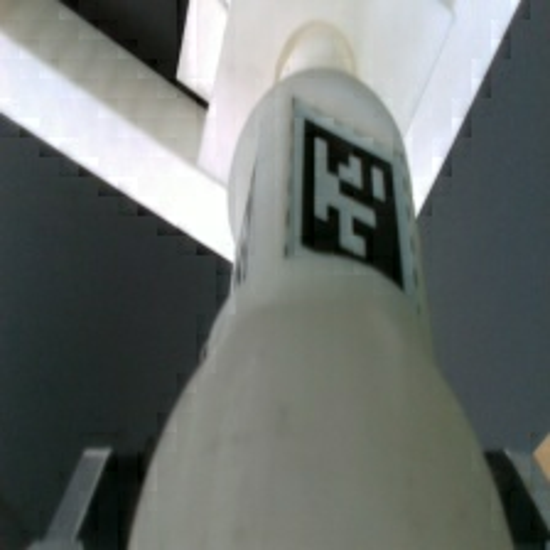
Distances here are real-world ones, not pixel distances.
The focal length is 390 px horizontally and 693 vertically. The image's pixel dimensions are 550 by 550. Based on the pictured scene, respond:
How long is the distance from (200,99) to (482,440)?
22.8 cm

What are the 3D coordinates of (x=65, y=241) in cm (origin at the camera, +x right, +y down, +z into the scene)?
(-11.8, -0.9, 21.5)

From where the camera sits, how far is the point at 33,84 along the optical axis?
14.9cm

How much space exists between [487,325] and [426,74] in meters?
0.13

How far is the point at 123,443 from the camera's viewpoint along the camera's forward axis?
0.28 meters

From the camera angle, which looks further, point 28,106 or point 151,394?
point 151,394

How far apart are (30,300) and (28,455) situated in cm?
9.4

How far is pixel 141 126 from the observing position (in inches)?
6.15

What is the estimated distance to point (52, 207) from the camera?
20.7cm

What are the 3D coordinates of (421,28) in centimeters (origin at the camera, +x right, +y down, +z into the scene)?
(5.0, -4.8, 13.7)

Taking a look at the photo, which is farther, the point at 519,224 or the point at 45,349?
the point at 45,349

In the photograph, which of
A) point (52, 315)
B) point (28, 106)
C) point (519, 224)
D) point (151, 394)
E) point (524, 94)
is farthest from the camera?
point (151, 394)

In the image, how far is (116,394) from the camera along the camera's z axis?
10.23 inches

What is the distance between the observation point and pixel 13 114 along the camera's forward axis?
0.15 m

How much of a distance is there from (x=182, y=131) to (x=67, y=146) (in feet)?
0.15

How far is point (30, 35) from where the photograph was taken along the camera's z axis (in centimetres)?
14.9

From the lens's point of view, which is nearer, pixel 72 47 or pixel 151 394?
pixel 72 47

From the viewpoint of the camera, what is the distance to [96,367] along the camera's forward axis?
251mm

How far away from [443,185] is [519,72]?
0.138 feet

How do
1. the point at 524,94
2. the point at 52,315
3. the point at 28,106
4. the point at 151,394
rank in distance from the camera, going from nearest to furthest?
the point at 28,106, the point at 524,94, the point at 52,315, the point at 151,394

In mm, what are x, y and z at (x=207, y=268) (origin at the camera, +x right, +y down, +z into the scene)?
(-40, -1, 219)

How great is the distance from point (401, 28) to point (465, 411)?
0.18 metres

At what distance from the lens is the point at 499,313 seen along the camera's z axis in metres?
0.23
